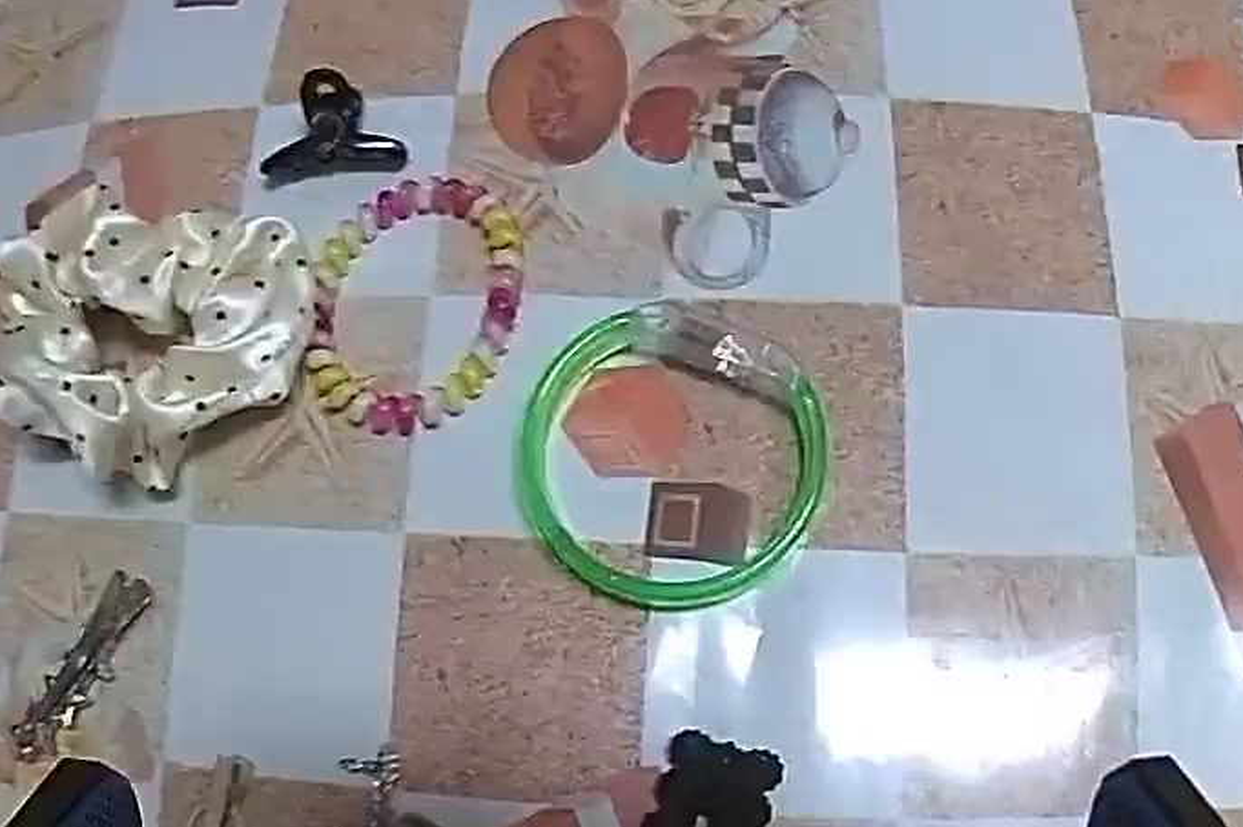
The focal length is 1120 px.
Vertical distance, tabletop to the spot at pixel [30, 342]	4.5 centimetres.
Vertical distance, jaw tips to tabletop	14.3 centimetres.
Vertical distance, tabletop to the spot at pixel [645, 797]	0.0 centimetres.
